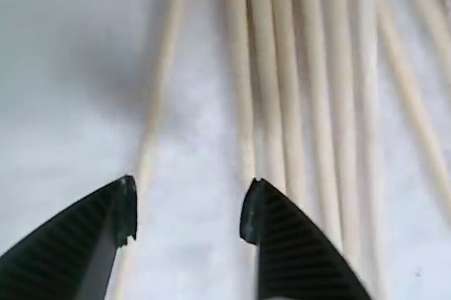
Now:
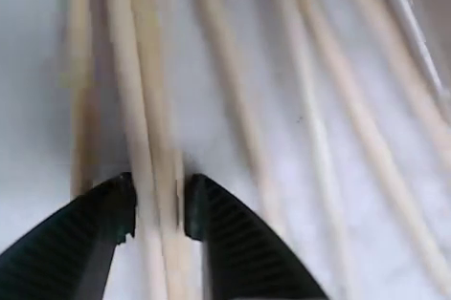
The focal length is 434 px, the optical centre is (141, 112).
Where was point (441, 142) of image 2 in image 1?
[426, 74]
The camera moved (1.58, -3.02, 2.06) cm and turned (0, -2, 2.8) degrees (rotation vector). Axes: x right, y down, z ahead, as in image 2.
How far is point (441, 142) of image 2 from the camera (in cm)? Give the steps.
In image 1: (426, 74)
Lens distortion: small
With the camera's turn undone = (426, 74) rotated by (0, 2, -2.8) degrees = (446, 59)
Parallax in y = 59 - 142 = -83 px
Pixels from centre = 59 - 112 = -53 px
Depth = (focal length * move down - pixels from centre * move ahead) / parallax = (434 * (-3.02) - (-53) * 2.06) / (-83) = (-1310.68 - (-109.18)) / (-83) = -1201.5 / (-83) = 14.5 cm
